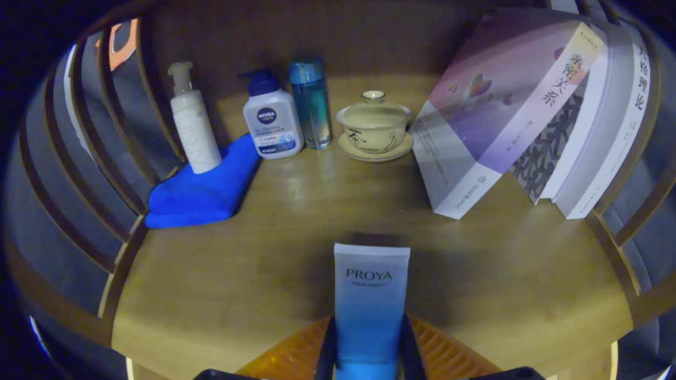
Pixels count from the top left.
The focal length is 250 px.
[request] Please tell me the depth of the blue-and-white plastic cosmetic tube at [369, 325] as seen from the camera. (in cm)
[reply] 11 cm
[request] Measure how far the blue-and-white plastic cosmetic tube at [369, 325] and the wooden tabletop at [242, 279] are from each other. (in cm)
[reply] 12 cm
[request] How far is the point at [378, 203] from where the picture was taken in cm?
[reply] 23 cm
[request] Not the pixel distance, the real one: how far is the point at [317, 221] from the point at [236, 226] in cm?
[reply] 9 cm
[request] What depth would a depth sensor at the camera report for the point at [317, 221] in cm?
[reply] 22 cm
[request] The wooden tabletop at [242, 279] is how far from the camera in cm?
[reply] 18 cm
